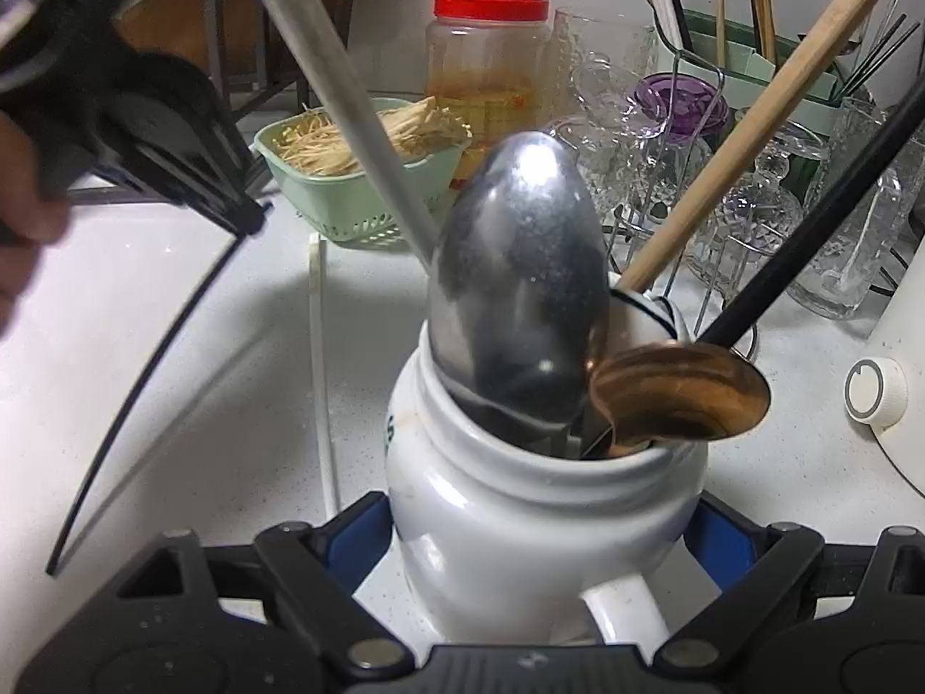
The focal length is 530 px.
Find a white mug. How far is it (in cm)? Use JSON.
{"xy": [516, 542], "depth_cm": 9.5}
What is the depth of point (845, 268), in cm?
30.0
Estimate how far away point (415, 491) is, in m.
0.106
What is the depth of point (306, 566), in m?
0.073
